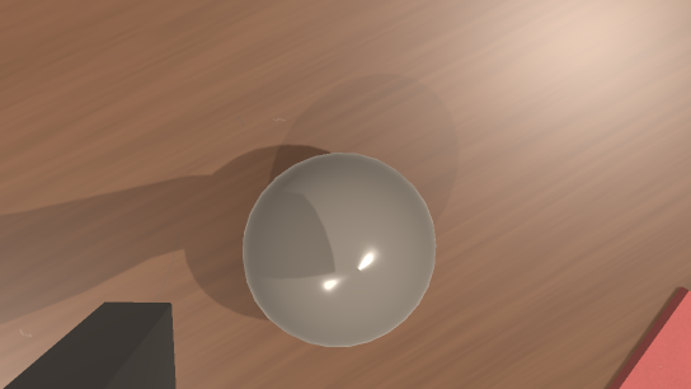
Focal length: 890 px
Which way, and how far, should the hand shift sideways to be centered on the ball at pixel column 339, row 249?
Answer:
27 mm left
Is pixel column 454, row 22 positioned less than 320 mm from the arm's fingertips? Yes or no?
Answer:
yes
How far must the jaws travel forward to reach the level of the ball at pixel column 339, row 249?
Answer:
around 78 mm
